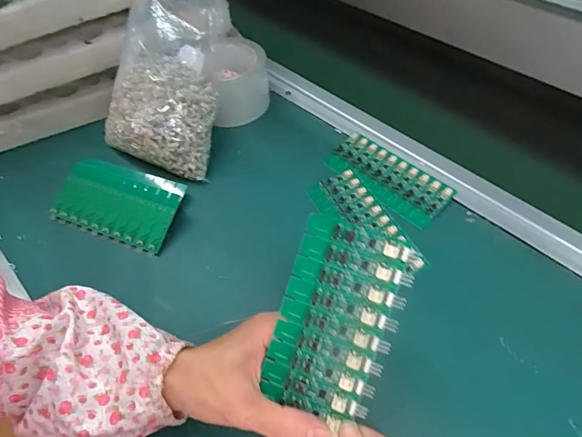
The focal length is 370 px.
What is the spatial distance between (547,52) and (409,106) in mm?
202

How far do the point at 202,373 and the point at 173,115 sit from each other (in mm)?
269

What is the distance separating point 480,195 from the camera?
1.283 feet

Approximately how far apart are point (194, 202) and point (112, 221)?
84mm

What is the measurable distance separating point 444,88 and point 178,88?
1.368 feet

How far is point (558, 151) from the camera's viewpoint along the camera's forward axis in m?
0.523

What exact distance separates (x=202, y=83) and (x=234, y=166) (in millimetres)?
99

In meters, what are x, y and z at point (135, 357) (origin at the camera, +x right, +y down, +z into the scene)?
(-0.102, 0.091, 0.245)

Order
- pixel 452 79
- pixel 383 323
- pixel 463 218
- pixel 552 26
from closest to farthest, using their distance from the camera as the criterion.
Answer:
pixel 383 323 → pixel 463 218 → pixel 552 26 → pixel 452 79

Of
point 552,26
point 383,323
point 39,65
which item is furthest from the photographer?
point 552,26

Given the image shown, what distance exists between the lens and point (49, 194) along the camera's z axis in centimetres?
41.1

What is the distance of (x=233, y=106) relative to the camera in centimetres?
51.6

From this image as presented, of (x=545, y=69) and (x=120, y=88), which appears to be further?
(x=545, y=69)

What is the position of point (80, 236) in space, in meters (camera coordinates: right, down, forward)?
(-0.221, 0.019, 0.393)

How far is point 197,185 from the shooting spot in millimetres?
421

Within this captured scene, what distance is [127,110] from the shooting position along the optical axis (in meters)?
0.395

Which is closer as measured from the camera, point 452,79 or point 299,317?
point 299,317

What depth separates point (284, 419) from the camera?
21.2 centimetres

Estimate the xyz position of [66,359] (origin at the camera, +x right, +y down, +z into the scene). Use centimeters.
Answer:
(-14.7, 9.2, 24.4)

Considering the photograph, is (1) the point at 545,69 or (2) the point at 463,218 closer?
(2) the point at 463,218

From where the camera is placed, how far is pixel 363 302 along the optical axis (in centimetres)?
22.2

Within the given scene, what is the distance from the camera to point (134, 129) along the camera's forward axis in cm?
40.1

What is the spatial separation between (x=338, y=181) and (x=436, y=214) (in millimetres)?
108
